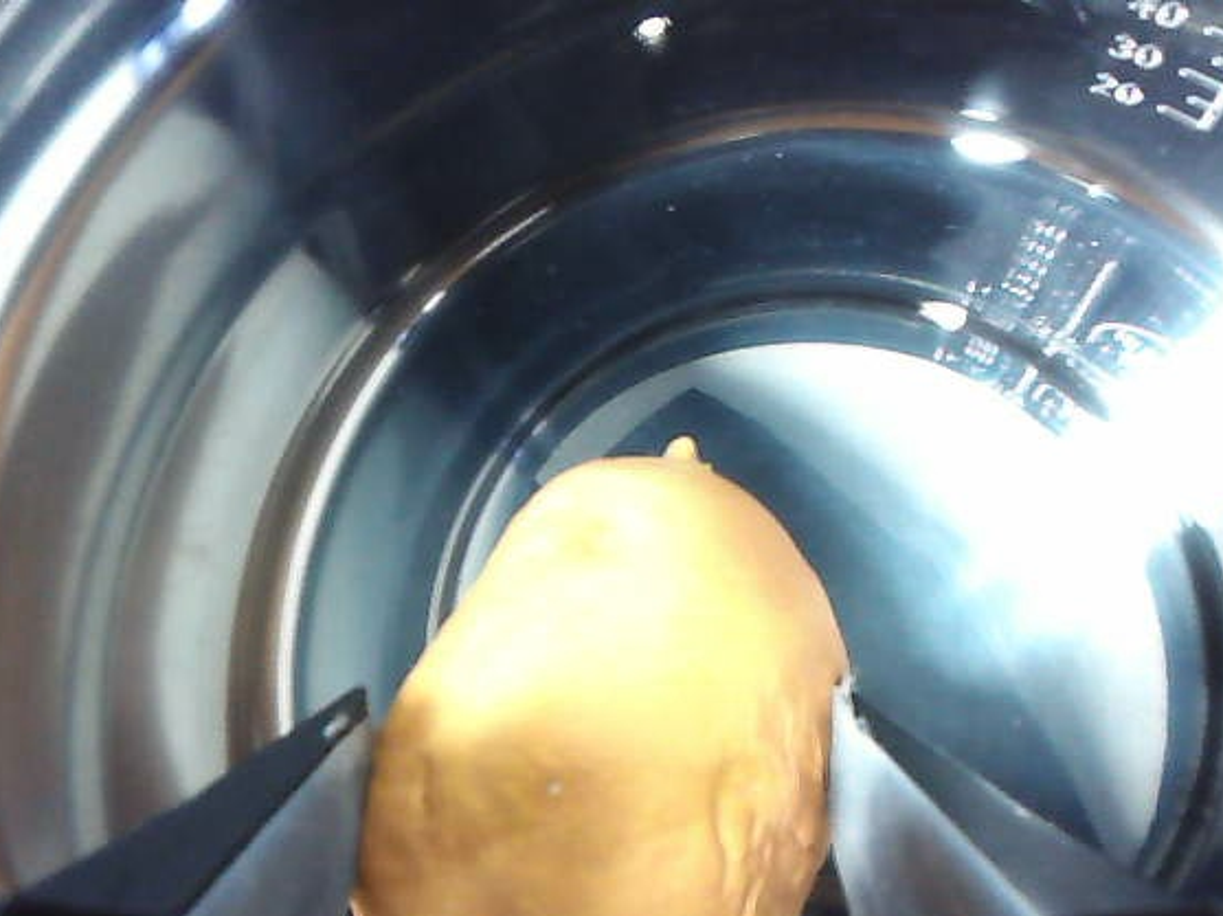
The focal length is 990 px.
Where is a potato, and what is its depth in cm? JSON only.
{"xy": [604, 745], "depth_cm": 11.1}
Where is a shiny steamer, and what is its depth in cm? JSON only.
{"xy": [143, 440], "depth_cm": 14.1}
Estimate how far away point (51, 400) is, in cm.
12.5
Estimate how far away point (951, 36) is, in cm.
14.4
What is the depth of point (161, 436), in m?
0.144
